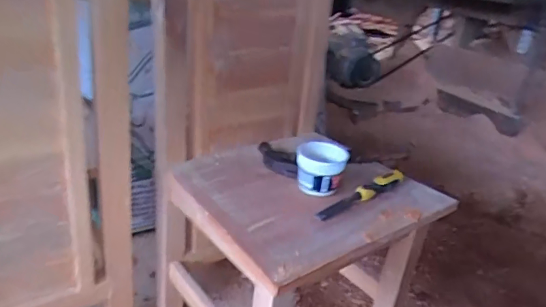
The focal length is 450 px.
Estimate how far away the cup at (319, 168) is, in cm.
86.2
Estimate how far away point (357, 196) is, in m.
0.826
